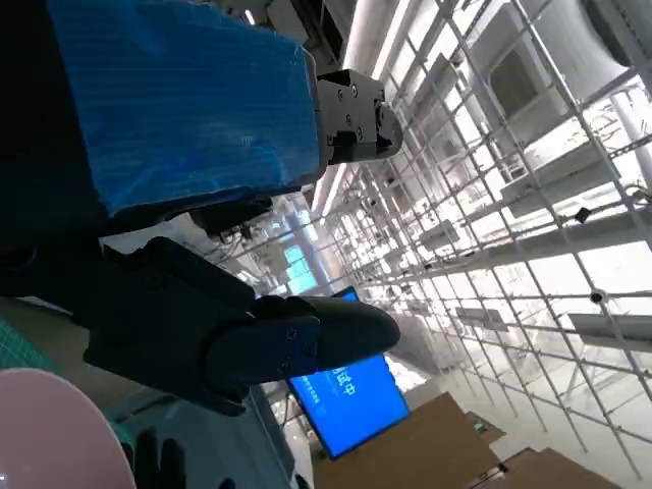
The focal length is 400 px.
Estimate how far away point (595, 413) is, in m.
3.595
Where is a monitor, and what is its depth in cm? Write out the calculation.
Location: (351, 402)
Endpoints: (310, 420), (392, 374)
Size in pixels = sqrt((392 - 310)^2 + (420 - 374)^2) = 94 px
True size: about 32.4 cm
Depth = focal length * true size / size in pixels = 400 * 32.4 / 94 = 137.9 cm
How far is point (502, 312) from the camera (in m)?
4.606
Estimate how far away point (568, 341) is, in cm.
363.6
